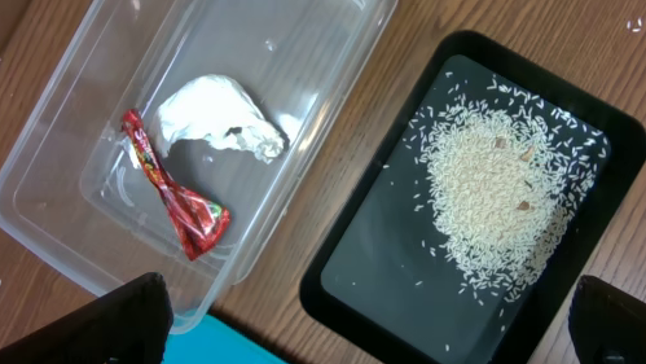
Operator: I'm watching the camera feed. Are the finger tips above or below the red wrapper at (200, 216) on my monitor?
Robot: below
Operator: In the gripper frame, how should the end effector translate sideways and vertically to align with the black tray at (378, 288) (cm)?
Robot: right: 0.8 cm, then down: 20.5 cm
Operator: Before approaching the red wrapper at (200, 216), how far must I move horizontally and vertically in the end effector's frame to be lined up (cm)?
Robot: left: 15.1 cm, then down: 14.3 cm
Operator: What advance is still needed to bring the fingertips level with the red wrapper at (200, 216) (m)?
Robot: 0.239 m
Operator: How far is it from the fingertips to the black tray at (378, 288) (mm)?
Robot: 300 mm
